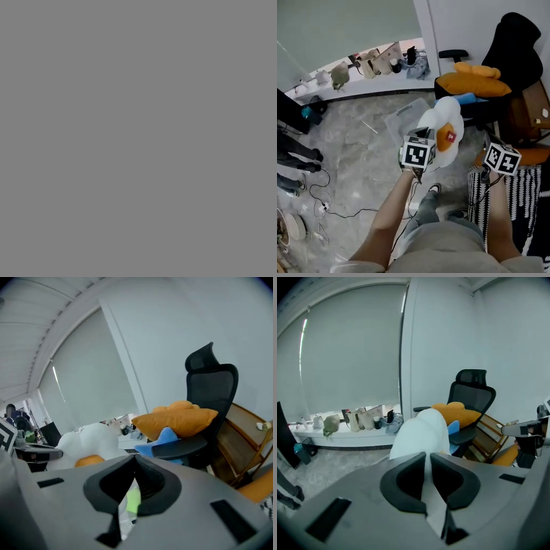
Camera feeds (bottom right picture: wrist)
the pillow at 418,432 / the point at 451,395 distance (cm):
89
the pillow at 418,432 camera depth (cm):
11
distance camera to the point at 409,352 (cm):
68
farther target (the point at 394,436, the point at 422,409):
point at 394,436
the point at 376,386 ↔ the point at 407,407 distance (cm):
48
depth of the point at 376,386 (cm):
96
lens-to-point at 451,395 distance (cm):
86
